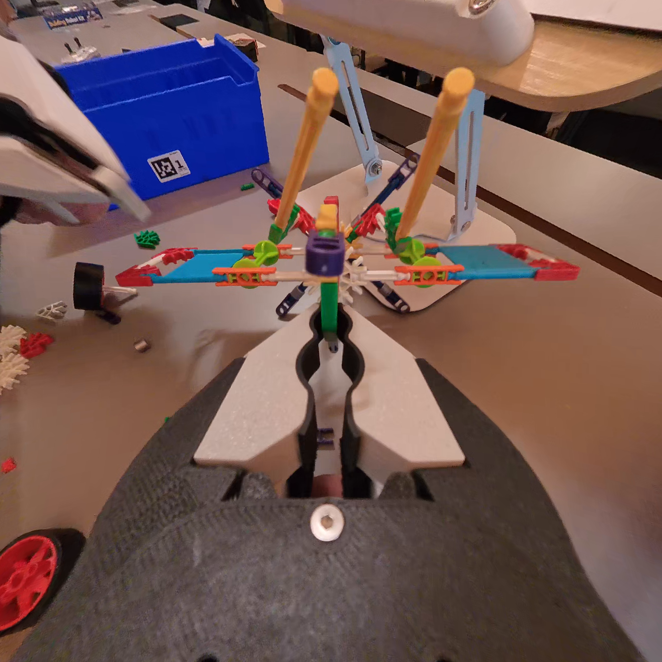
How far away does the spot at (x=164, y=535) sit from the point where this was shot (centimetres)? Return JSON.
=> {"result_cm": 4.8}
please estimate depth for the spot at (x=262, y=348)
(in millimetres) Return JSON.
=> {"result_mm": 98}
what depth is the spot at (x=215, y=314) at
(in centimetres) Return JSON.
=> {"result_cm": 25.9}
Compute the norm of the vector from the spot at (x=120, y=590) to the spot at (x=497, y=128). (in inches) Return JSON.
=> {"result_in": 22.6}
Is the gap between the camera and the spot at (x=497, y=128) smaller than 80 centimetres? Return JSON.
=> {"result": true}
